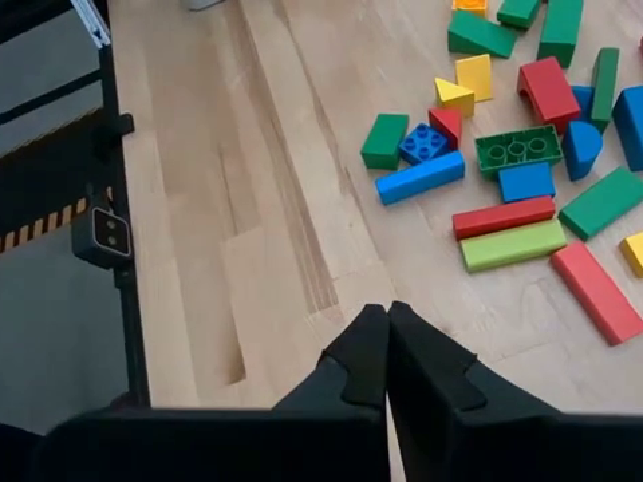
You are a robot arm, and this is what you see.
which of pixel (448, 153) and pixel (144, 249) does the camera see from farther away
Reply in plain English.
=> I think pixel (144, 249).
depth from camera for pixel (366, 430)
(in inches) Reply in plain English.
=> Estimated at 1.3in.
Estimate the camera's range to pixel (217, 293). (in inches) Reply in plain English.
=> Depth: 15.9in.
